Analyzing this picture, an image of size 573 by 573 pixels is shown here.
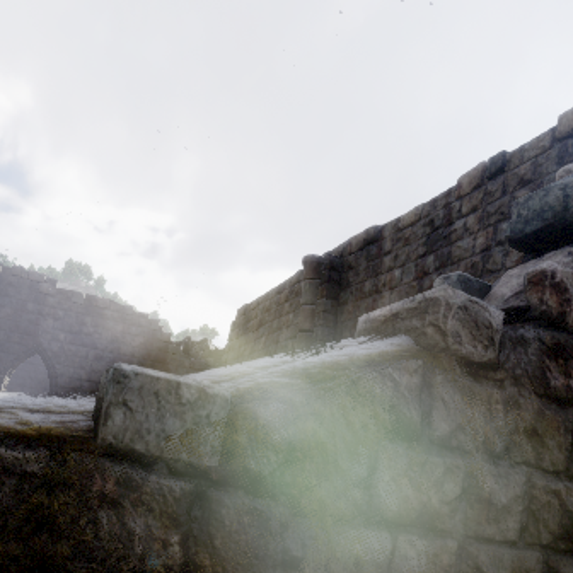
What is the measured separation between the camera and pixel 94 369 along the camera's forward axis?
67.4ft

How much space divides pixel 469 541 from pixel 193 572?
146 centimetres

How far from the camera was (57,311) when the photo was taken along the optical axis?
67.2 ft

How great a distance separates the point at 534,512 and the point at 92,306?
20297 mm

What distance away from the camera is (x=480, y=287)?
374cm

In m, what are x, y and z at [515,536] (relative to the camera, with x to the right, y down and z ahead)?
(1.22, 1.33, 2.82)

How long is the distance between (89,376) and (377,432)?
1974 cm

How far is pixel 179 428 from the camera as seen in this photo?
2.22m

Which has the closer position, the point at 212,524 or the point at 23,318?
the point at 212,524

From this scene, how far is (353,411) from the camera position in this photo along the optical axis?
2.58 meters

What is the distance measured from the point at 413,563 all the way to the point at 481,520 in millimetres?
472

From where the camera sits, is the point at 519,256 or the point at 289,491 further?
the point at 519,256

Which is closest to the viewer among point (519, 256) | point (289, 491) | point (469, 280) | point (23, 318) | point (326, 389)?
point (289, 491)

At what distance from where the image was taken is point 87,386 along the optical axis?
20283 millimetres

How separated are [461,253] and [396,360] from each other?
739 centimetres

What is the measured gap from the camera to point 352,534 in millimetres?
2417

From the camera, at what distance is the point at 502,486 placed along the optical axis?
9.36 ft

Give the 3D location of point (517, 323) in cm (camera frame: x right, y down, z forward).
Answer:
(131, 23, 320)

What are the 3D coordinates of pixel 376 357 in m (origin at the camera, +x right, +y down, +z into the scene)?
(0.46, 0.38, 2.82)

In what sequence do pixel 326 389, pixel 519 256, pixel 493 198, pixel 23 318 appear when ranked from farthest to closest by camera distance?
pixel 23 318
pixel 493 198
pixel 519 256
pixel 326 389

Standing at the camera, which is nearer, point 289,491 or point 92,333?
point 289,491

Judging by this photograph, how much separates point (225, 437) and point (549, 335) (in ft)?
6.71

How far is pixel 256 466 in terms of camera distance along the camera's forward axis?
7.64 ft
